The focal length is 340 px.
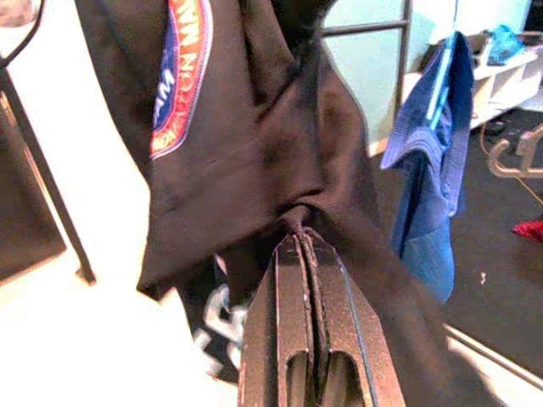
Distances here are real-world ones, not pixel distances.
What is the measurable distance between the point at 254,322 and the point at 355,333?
21 millimetres

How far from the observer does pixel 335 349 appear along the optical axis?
6.7 centimetres

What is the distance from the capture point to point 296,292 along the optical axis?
0.254ft

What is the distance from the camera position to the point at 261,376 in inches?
2.51

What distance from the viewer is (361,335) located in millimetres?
67

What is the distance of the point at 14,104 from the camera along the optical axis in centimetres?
96.9

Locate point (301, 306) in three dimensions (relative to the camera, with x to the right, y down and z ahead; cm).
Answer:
(0.7, 2.4, 7.5)

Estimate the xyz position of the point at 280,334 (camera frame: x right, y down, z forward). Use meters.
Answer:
(0.002, 0.028, 0.069)

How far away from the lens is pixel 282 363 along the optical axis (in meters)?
0.07

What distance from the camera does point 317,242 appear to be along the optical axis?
9.1 cm

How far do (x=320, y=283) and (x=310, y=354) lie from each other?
16 millimetres

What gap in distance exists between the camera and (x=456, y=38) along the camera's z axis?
1.619 feet

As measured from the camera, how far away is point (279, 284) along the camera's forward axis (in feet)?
0.26

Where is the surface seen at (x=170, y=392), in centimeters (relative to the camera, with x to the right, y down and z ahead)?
(-26.3, 51.1, 89.3)
